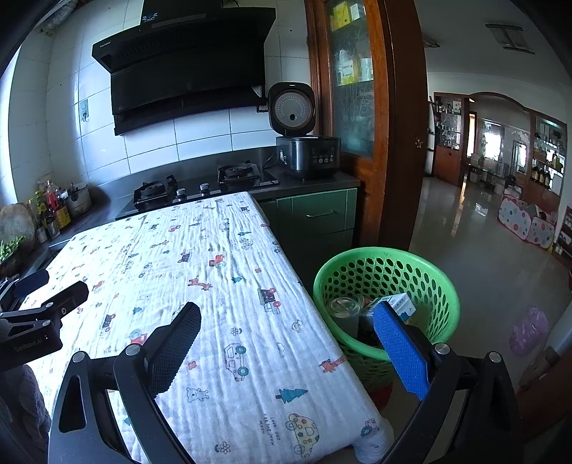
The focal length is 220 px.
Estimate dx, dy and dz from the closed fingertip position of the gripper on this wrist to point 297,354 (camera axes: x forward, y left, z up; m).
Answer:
(0.102, -0.013, -0.092)

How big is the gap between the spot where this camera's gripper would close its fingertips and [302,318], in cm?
16.3

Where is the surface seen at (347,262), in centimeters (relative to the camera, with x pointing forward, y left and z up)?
(43.1, -12.5, -3.8)

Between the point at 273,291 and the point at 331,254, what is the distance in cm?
80.1

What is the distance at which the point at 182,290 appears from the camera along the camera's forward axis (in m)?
0.335

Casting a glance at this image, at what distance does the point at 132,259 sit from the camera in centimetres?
42.3

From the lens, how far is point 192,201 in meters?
0.743

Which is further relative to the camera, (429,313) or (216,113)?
(216,113)

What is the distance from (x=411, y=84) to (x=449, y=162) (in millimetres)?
4320

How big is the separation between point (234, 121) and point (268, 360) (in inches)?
49.04

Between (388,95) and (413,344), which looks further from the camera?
(388,95)

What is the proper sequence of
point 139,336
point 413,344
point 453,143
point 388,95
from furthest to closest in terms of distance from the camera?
point 453,143 → point 388,95 → point 139,336 → point 413,344

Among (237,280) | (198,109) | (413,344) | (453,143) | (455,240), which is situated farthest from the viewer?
(453,143)

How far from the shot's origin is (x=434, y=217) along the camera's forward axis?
7.606 ft

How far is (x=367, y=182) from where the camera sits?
94.5 cm

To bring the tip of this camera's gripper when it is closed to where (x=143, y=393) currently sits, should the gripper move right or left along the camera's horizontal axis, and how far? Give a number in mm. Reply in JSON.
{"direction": "left", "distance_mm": 44}

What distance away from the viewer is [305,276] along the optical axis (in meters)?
1.102

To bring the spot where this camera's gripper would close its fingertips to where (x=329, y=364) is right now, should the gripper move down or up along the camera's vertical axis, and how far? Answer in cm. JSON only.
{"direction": "down", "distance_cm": 9.8}

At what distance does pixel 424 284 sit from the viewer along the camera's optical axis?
38.5 cm

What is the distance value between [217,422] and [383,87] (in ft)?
3.426

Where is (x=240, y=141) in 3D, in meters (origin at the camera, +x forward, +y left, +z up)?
(1.179, 0.264, 0.594)

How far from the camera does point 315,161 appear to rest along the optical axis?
0.874 metres

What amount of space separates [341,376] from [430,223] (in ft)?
8.562

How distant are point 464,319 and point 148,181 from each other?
216.3 cm

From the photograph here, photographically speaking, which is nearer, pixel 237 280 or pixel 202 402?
pixel 202 402

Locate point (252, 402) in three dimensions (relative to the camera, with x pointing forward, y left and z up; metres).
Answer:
(0.179, 0.033, -0.161)

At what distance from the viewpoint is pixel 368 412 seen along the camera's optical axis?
0.516 ft
